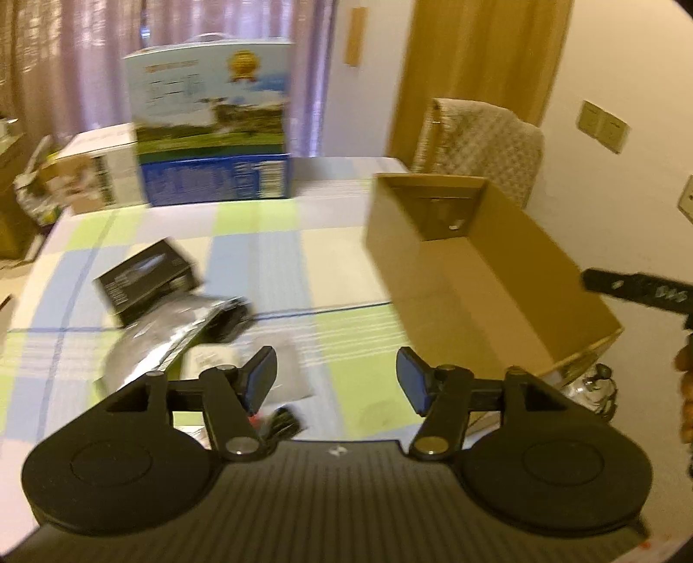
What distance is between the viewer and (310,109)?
1.40 m

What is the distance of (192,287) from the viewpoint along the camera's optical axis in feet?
1.36

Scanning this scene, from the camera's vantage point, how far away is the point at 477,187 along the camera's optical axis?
49.5 cm

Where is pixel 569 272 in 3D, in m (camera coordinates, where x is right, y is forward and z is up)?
(0.311, 0.352, 0.003)

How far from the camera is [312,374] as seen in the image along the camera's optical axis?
0.35m

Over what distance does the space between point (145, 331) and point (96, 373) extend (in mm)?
102

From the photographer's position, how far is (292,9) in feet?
3.41

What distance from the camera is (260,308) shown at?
415 mm

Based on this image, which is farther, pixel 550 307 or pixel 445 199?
pixel 445 199

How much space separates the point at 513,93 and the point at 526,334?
2.304ft

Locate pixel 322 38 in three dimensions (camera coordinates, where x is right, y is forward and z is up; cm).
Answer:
(-6.5, 115.4, 104.3)

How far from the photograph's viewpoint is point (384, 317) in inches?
16.86

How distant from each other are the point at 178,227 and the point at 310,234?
231 millimetres

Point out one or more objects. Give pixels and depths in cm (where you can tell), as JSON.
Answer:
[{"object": "flat clear packet", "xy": [287, 376]}, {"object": "small black carton", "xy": [145, 277], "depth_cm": 36.5}, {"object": "silvery foil pouch", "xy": [160, 342], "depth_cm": 30.4}, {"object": "worktop", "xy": [347, 243], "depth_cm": 52.9}]

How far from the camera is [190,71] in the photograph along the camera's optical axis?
393 millimetres

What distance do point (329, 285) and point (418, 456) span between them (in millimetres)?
403

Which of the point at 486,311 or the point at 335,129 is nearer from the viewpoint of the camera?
the point at 486,311

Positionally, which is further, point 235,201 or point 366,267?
point 235,201
